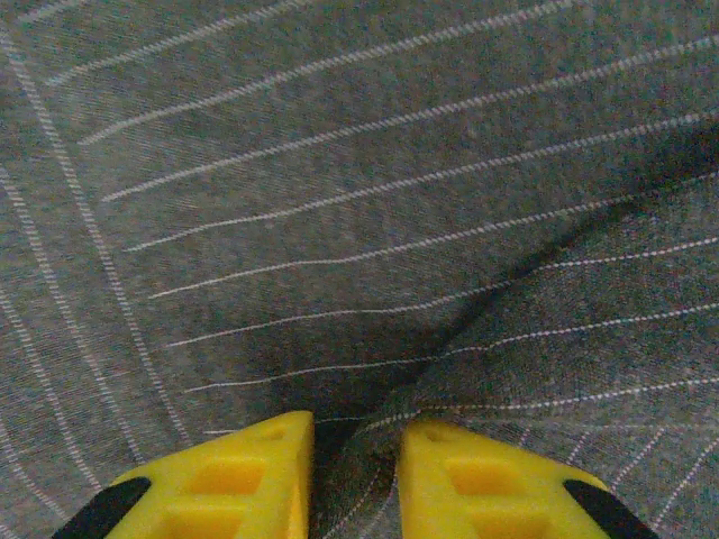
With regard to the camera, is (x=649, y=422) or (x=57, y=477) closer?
(x=649, y=422)

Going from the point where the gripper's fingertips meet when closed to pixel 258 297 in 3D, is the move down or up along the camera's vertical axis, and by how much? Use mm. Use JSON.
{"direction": "up", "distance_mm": 29}

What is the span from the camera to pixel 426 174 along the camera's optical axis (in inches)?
3.26

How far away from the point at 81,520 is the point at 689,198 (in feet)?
0.347

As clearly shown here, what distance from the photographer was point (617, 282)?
0.261 feet

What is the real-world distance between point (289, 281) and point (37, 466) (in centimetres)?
7.7

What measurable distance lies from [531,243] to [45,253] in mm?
101

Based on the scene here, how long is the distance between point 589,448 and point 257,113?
9.4 cm

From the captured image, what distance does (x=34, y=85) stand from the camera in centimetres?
8.3

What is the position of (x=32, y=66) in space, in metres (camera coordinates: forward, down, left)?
(0.082, -0.039, 0.060)

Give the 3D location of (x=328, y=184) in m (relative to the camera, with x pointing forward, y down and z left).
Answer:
(0.085, -0.017, 0.005)

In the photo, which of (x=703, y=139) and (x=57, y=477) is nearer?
(x=703, y=139)

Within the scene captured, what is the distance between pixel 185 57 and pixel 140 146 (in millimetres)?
19

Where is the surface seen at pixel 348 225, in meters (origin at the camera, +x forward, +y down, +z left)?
(0.087, -0.009, 0.001)

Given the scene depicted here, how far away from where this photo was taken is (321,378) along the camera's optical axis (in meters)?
0.098

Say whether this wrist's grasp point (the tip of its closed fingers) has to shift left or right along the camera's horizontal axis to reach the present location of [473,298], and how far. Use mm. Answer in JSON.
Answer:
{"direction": "right", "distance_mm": 24}

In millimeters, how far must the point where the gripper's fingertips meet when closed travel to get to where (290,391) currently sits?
18

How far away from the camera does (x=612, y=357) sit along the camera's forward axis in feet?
0.247

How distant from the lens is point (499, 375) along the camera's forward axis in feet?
0.252

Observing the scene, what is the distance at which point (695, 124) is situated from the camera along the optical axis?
0.249 feet

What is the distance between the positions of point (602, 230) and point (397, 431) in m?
0.053

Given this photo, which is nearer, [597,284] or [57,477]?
[597,284]

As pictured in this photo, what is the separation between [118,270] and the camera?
95 mm

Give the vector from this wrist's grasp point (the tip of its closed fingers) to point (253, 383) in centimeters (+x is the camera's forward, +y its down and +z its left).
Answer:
(0.7, -0.9, 2.3)

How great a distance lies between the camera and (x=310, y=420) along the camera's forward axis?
3.39 inches
